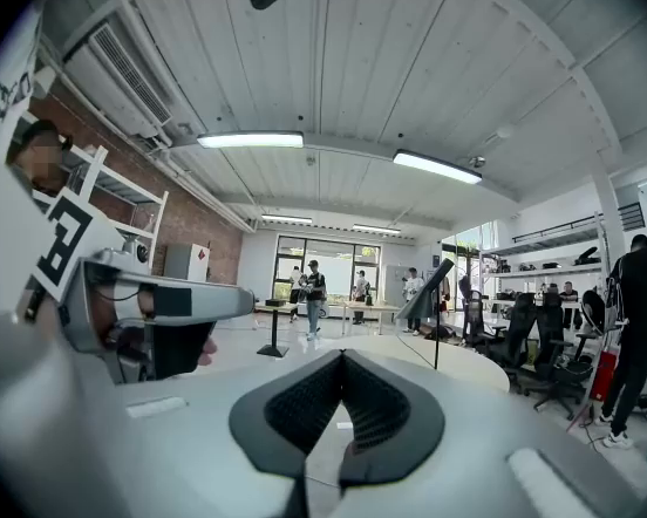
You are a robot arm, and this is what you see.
Q1. Say the depth of the spot at (285,278).
A1. approx. 4.36 m

Q2. Estimate the real-world distance between the spot at (489,135) and the spot at (267,247).
A2. approx. 4.53 m

Q3. I'd like to know which is nearer the camera: the spot at (370,193) or the spot at (489,135).
A3. the spot at (489,135)

